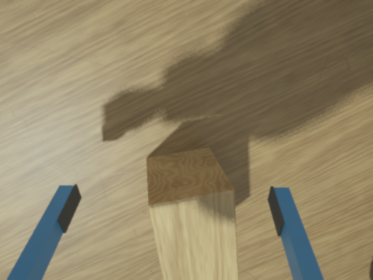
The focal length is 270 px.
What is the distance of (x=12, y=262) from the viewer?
178mm

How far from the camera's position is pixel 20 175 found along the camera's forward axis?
15.8 cm

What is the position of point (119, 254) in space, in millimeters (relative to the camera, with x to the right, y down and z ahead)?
(-46, 79, 189)

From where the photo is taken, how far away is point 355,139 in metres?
0.185

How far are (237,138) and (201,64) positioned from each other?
0.052 metres

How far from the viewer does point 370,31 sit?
0.159 metres

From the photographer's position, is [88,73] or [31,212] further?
[31,212]

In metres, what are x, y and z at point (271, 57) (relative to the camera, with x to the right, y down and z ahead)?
(0.049, -0.047, 0.156)

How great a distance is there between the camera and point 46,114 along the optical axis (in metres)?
0.148

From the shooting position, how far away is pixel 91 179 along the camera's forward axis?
0.166 m

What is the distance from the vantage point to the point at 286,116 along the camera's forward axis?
0.171 meters

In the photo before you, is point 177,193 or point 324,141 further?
point 324,141

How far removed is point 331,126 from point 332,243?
0.336 feet

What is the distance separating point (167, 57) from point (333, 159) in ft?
0.436

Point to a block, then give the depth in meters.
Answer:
(192, 216), 0.125 meters

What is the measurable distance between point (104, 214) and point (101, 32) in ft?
0.359

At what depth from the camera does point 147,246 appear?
191 mm

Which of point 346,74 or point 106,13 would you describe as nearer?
point 106,13
